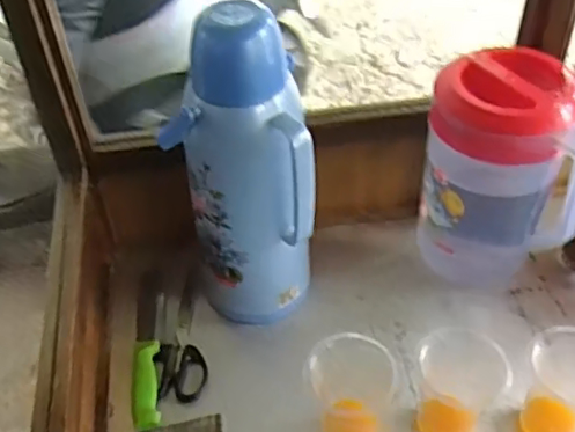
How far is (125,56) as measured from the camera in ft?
6.361

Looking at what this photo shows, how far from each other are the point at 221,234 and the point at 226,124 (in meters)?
0.138

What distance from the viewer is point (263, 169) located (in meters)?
0.710

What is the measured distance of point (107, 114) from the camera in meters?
1.990

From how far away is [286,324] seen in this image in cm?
86.2

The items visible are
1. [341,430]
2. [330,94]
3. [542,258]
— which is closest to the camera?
[341,430]

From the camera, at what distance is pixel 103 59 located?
190.5 centimetres

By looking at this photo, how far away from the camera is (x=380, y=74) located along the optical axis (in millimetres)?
2620

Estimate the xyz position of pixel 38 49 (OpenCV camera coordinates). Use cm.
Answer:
(-25.3, -16.9, 69.5)

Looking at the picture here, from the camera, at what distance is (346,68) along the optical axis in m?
2.668

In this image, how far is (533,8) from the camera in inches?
31.40

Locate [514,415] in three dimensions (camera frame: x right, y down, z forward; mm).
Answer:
(245, 216, 750)

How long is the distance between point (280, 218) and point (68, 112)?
0.864 ft

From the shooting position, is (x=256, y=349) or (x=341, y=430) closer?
(x=341, y=430)

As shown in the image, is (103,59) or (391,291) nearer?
(391,291)

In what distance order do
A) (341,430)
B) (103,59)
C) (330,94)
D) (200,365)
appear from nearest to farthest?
(341,430) → (200,365) → (103,59) → (330,94)

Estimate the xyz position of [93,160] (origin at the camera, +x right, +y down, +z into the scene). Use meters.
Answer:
(-0.237, -0.067, 0.831)

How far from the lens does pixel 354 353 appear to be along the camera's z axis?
2.543 feet

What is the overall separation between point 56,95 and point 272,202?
0.853 ft

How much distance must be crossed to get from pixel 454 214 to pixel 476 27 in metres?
2.093

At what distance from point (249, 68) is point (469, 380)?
16.45 inches

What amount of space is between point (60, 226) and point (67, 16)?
47.00 inches

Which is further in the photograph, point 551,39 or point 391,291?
point 391,291
